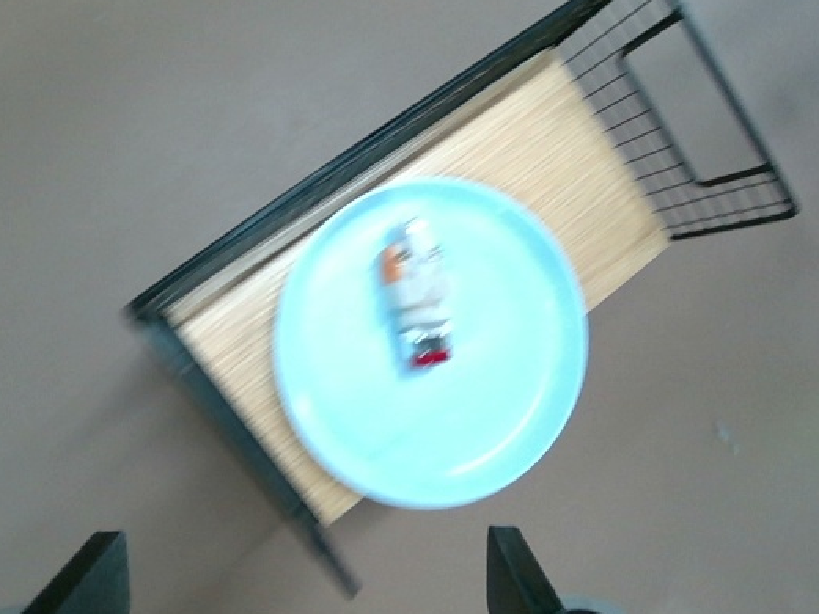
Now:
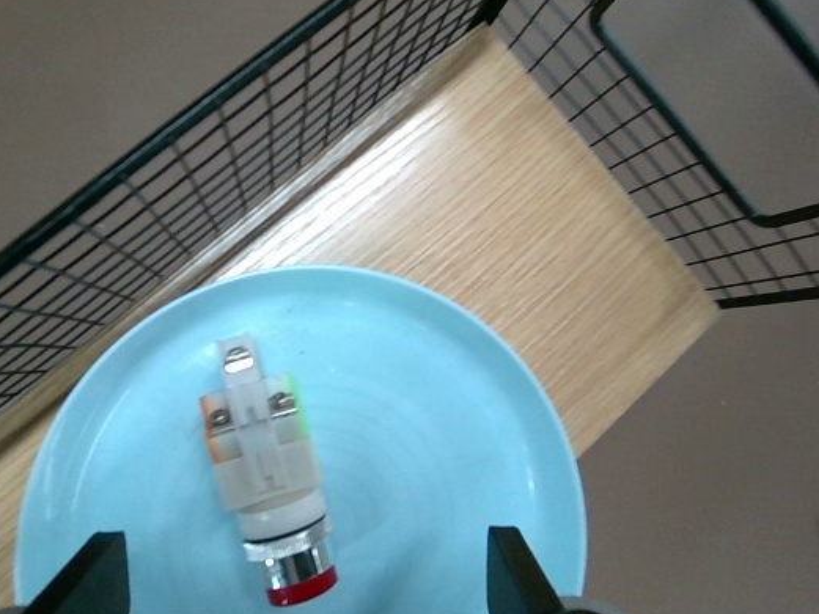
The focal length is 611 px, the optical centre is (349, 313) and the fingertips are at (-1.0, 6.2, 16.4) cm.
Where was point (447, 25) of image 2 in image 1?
[535, 48]
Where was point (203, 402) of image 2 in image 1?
[387, 249]
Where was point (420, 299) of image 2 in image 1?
[505, 208]
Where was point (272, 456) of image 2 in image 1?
[429, 280]
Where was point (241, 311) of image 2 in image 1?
[404, 204]
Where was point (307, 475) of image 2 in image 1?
[445, 293]
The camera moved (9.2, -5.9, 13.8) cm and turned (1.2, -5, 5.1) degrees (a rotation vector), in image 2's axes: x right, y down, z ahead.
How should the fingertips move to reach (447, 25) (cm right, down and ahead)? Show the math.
In image 1: (535, 48)
Lens distortion: small
With the camera's turn undone = (535, 48) rotated by (-1.2, 5, -5.1) degrees = (568, 37)
Shift in x = 568 − 447 = 121 px
Pixels from centre = 568 − 349 = 219 px
Depth = (focal length × move right − pixels from centre × move ahead) ÷ shift = (611 × 9.2 − 219 × 13.8) ÷ 121 = (5621.2 − 3022.2) ÷ 121 = 2599 ÷ 121 = 21.5 cm
Right of the camera = (x − centre x) × depth ÷ focal length = (447 − 349) × 21.5 ÷ 611 = 3.4 cm
Down from the camera = (y − centre y) × depth ÷ focal length = (25 − 313) × 21.5 ÷ 611 = -10.1 cm
From the fingertips = (right, down, depth) − fingertips = (3.4, -10.1, 21.5) − (-1.0, 6.2, 16.4) = (4.4, -16.3, 5.1) cm
Between the fingers? no
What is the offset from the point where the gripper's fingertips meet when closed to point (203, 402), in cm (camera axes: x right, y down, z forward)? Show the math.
In image 1: (387, 249)
Lens distortion: small
With the camera's turn undone = (387, 249) rotated by (-1.2, 5, -5.1) degrees = (435, 256)
Shift in x = 435 − 203 = 232 px
Pixels from centre = 435 − 349 = 86 px
Depth = (focal length × move right − pixels from centre × move ahead) ÷ shift = (611 × 9.2 − 86 × 13.8) ÷ 232 = (5621.2 − 1186.8) ÷ 232 = 4434.4 ÷ 232 = 19.1 cm
Right of the camera = (x − centre x) × depth ÷ focal length = (203 − 349) × 19.1 ÷ 611 = -4.6 cm
Down from the camera = (y − centre y) × depth ÷ focal length = (402 − 313) × 19.1 ÷ 611 = 2.8 cm
From the fingertips = (right, down, depth) − fingertips = (-4.6, 2.8, 19.1) − (-1.0, 6.2, 16.4) = (-3.6, -3.4, 2.7) cm
Between the fingers? no
